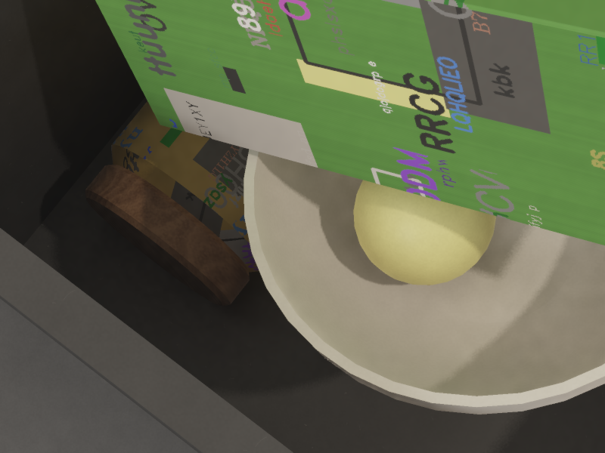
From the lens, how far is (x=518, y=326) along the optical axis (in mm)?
450

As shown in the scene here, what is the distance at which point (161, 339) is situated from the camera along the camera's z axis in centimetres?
54.7

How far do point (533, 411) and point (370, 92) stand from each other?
202 mm

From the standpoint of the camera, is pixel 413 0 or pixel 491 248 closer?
pixel 413 0

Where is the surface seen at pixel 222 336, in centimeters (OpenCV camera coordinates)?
(-2.9, 4.1, 54.6)

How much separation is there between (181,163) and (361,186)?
7.5 cm

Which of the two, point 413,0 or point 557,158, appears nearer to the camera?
point 413,0

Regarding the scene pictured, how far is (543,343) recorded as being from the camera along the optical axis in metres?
0.45

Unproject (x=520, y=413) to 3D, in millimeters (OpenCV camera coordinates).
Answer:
(79, 68, 535)

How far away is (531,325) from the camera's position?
1.473 feet

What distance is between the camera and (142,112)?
0.51 meters

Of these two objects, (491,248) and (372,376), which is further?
(491,248)

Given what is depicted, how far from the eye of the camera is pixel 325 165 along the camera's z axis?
1.364 ft

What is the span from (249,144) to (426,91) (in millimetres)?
80

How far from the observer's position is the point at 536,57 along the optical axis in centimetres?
32.8

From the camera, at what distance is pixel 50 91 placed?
48.9cm

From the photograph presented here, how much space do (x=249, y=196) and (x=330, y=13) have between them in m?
0.09
